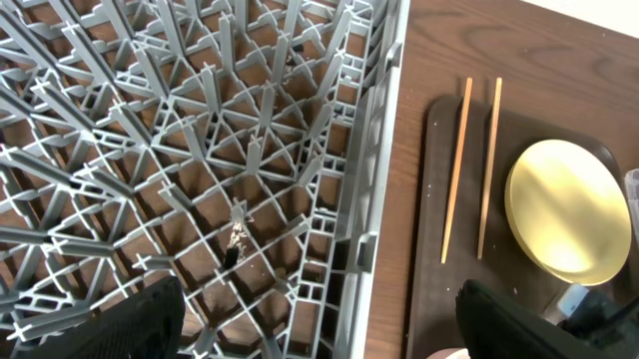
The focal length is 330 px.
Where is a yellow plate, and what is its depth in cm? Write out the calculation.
Pixel: (566, 208)
Edge pixels: (517, 161), (621, 265)
Span in the image = √((621 − 517)² + (265 − 161)²) = 147 px
Physical span ≈ 17.8 cm
Depth = focal length × physical span ÷ span in the image = 330 × 17.8 ÷ 147 = 40.0 cm
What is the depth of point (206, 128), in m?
0.333
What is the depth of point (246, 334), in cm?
30.1
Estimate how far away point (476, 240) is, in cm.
38.5
